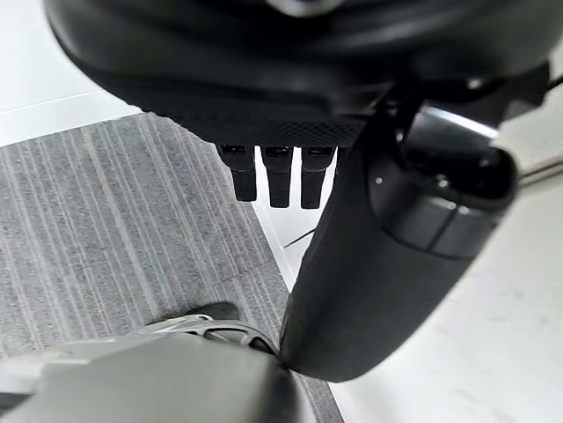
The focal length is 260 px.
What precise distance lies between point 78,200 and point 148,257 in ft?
0.588

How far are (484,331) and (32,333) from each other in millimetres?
684

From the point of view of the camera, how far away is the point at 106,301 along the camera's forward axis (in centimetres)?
51.2

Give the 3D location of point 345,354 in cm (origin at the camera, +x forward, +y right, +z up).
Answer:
(6.4, 1.3, -3.2)

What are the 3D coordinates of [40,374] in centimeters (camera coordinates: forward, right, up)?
(9.4, -9.3, -5.5)

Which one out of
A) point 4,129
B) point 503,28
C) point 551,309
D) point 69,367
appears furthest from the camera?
point 4,129

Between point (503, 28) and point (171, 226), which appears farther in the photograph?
point (171, 226)

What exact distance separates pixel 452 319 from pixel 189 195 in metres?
0.550

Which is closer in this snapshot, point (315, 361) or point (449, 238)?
point (449, 238)

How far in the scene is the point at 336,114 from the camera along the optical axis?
0.167 feet

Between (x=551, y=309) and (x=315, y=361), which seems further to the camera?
(x=551, y=309)

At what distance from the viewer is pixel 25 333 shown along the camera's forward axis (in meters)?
0.467

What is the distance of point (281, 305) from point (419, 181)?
1.944 feet

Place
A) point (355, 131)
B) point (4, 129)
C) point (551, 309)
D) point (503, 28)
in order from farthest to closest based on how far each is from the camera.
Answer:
point (4, 129) > point (551, 309) > point (355, 131) > point (503, 28)

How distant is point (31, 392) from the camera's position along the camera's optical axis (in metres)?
0.083

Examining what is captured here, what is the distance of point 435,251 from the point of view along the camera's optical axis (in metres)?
0.040

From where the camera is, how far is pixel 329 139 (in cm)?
7.3

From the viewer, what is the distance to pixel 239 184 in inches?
5.60

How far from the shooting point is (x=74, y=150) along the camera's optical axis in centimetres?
54.7

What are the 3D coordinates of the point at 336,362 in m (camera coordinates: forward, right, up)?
(0.068, 0.011, -0.036)

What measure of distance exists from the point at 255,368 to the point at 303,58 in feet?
0.297

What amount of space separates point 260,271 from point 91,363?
0.506 meters

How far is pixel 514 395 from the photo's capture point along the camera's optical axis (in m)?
0.155
